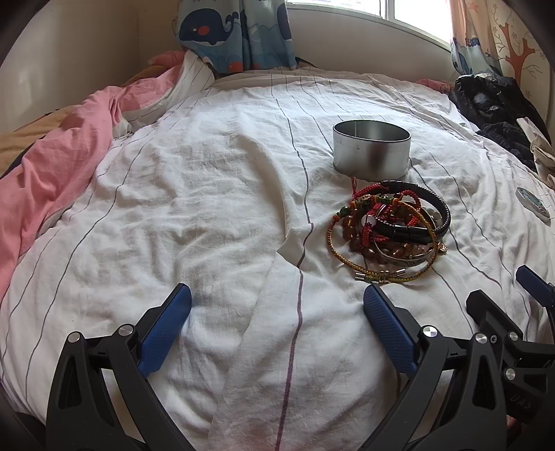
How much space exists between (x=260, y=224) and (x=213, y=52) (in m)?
0.945

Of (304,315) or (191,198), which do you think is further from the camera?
(191,198)

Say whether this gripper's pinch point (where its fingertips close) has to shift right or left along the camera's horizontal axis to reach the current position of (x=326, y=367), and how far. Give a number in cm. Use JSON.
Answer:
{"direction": "right", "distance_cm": 2.1}

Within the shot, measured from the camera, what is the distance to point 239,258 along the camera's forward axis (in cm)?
13.1

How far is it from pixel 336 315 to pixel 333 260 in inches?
2.06

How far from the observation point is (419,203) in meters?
0.150

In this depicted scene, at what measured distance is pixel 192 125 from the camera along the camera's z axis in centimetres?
33.6

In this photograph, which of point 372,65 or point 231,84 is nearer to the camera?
point 231,84

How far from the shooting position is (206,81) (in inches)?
25.64

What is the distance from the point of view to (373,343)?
8.1 centimetres

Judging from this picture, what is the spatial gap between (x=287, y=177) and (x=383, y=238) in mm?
102

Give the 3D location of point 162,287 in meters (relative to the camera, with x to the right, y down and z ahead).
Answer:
(-0.071, 0.039, 0.118)

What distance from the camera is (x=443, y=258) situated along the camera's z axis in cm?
13.5

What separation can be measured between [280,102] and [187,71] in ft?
1.220

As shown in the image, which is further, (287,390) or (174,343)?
(174,343)

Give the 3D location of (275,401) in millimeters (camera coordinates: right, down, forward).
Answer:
(0, 68, 62)

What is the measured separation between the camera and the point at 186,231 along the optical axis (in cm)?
15.1

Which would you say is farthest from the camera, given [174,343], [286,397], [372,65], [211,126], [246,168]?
[372,65]

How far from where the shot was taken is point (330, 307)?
102mm

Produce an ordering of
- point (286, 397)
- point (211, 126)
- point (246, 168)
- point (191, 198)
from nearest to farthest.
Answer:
point (286, 397)
point (191, 198)
point (246, 168)
point (211, 126)

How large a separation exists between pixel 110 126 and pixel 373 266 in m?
0.463

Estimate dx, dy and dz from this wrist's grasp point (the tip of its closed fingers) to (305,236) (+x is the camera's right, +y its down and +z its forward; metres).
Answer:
(0.020, -0.028, 0.009)

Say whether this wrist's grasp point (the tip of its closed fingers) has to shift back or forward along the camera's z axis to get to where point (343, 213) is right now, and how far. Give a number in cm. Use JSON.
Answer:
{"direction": "forward", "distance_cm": 3.3}

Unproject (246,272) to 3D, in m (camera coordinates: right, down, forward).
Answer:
(-0.017, 0.027, 0.122)

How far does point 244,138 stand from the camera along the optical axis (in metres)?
0.246

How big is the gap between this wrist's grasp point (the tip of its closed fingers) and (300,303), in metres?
0.033

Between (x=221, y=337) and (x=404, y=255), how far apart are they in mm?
132
